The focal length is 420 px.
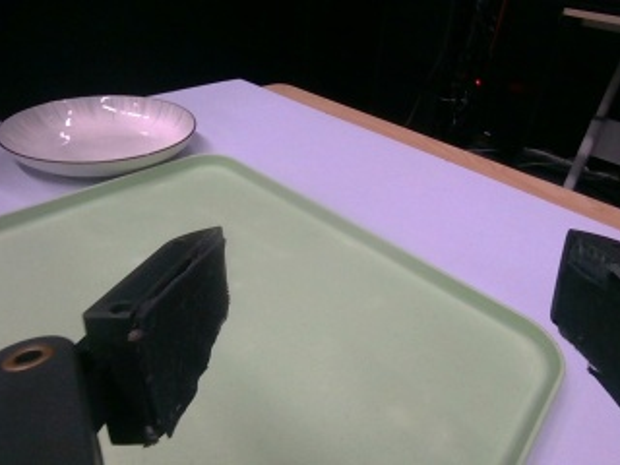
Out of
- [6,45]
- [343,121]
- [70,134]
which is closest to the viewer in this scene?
[70,134]

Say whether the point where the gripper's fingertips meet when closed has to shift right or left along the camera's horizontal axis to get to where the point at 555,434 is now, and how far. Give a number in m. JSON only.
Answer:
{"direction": "right", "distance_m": 0.116}

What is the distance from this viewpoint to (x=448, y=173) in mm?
473

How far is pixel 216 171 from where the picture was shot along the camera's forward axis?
1.451 ft

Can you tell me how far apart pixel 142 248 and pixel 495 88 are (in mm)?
1901

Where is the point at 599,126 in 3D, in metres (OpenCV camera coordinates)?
(1.062, -0.388, 1.444)

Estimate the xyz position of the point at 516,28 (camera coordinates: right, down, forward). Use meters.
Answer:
(0.866, -0.859, 1.686)

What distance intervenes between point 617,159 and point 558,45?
1.664 ft

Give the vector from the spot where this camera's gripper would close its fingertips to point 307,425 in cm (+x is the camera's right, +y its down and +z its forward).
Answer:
(-2.0, 9.4, 10.9)

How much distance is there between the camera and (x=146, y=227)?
35.5 centimetres

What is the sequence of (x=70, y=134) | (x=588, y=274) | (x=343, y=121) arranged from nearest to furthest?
(x=588, y=274) → (x=70, y=134) → (x=343, y=121)

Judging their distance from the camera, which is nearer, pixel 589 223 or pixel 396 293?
pixel 396 293

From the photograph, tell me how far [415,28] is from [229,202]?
5.188 feet

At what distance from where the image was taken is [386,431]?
0.716 feet

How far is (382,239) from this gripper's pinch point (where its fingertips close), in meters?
0.232

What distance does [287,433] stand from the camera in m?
0.217

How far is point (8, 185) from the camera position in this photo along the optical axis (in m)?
0.404

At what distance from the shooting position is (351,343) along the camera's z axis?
0.870 feet

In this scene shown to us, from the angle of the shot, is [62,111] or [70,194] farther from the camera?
[62,111]

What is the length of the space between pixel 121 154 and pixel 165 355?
44.5 cm

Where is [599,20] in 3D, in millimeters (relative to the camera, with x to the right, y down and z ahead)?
(823, -604, 1118)

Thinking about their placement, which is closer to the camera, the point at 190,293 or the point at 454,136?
the point at 190,293

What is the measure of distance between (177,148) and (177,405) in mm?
398

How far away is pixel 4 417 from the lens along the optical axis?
55 millimetres

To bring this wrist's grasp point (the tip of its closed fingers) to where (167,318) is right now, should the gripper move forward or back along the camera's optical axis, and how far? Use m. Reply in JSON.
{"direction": "back", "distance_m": 0.037}

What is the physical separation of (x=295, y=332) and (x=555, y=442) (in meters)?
0.160

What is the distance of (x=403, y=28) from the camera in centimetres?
169.6
